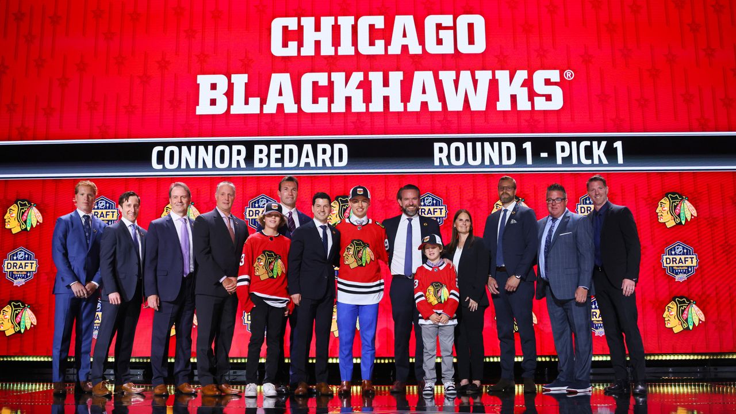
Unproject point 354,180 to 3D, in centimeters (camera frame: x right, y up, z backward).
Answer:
(-13, 26, -579)

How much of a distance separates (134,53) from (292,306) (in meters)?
3.48

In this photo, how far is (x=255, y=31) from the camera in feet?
20.0

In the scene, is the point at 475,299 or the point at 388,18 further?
the point at 388,18

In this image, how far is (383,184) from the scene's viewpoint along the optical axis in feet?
18.9

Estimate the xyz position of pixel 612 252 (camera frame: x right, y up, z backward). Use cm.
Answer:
(181, -33, -433)

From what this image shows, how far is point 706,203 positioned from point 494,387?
9.98 feet

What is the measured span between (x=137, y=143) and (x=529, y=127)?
394cm

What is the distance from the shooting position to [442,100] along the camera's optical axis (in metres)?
5.93

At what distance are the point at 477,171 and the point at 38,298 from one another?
14.8 feet

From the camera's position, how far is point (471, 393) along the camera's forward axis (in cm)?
421

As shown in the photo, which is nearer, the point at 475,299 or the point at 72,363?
the point at 475,299

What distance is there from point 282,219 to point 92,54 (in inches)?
131

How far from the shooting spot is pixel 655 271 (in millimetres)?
5680

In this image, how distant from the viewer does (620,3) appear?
6.06 metres

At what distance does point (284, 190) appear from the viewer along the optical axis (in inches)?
182

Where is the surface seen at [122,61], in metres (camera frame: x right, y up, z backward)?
(-2.56, 1.51, -6.09)

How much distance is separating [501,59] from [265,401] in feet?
13.3

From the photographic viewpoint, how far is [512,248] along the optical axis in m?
4.44

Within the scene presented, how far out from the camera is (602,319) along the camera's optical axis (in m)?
4.41

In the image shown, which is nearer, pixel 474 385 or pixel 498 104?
pixel 474 385
